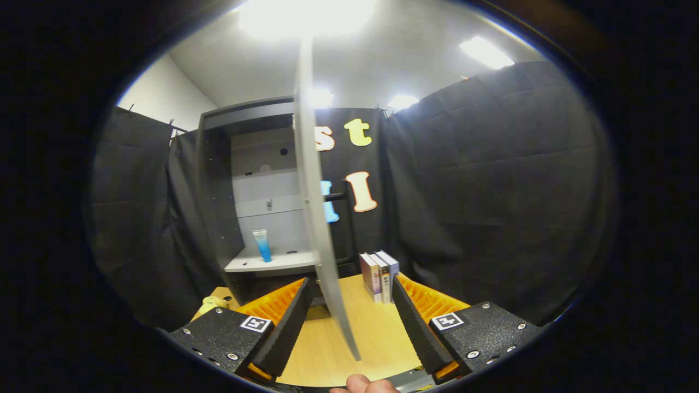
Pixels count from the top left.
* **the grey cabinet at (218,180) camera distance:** 21.1 inches
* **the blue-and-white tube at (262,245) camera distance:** 20.8 inches
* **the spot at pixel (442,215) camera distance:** 40.5 inches
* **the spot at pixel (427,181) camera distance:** 43.3 inches
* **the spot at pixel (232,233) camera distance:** 23.8 inches
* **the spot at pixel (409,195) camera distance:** 48.2 inches
